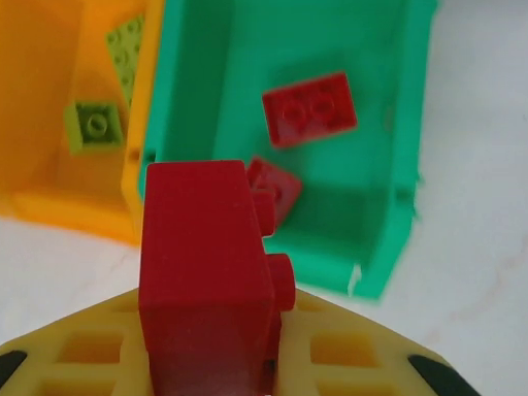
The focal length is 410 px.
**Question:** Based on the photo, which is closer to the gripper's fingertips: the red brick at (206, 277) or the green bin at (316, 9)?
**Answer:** the red brick

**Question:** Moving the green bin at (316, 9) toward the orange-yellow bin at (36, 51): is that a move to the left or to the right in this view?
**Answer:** left

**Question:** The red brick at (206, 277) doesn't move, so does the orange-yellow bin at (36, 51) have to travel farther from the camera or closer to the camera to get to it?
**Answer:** closer

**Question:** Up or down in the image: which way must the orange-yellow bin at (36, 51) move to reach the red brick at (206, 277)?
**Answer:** down

